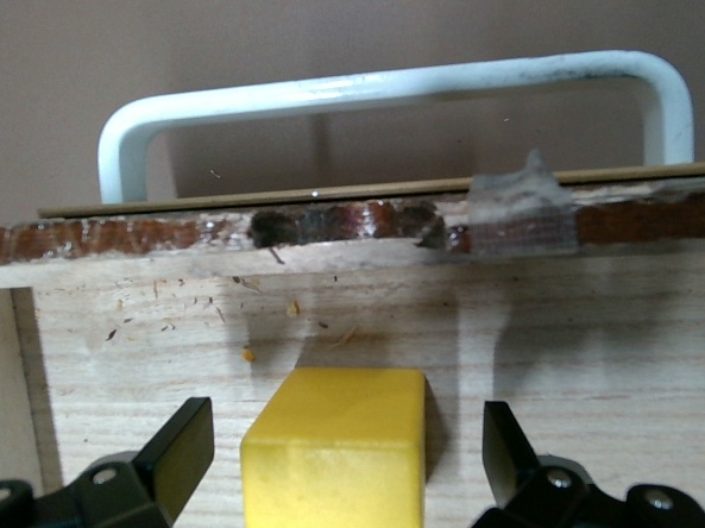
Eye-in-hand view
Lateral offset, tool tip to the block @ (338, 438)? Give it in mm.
left by 2mm

